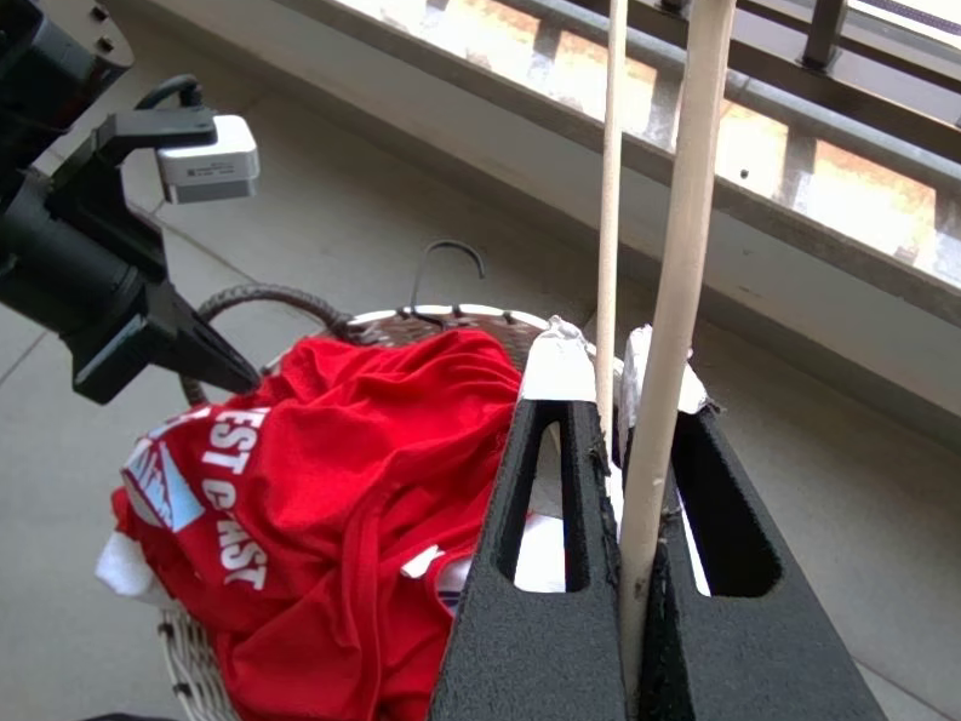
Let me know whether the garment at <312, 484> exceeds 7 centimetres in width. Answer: Yes.
